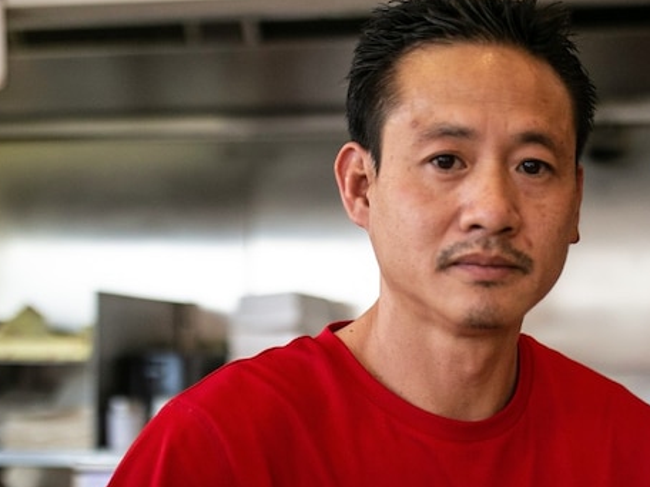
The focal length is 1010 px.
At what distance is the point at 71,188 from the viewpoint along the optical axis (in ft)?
8.76

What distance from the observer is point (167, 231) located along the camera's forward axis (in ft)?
8.50

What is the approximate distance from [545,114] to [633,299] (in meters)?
1.41

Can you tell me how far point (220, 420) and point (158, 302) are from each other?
59.7 inches

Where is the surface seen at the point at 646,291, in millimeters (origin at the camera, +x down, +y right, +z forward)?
(109, 742, 2285)

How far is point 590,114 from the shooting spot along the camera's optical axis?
3.65ft

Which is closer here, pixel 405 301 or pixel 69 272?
pixel 405 301

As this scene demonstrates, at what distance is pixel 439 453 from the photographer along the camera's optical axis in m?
0.99

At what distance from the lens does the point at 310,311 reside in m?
2.30

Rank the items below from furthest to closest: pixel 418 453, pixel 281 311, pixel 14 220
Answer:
pixel 14 220
pixel 281 311
pixel 418 453

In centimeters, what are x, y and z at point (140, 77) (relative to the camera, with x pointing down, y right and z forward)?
(-36, -40, 226)

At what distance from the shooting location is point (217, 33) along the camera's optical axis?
202cm

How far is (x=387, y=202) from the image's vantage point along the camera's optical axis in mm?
1008

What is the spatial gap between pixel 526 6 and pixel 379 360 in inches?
15.7

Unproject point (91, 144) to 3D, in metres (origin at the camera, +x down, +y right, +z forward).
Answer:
(-0.25, -0.59, 2.67)

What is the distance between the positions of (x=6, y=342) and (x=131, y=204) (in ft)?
1.49

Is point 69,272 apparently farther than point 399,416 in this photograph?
Yes

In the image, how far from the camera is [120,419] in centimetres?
224

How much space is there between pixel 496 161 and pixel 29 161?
6.49ft

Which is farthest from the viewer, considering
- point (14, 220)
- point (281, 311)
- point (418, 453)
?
point (14, 220)

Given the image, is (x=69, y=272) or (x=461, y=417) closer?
(x=461, y=417)

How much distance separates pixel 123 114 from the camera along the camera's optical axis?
2.63m

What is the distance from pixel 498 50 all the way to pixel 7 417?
178 centimetres
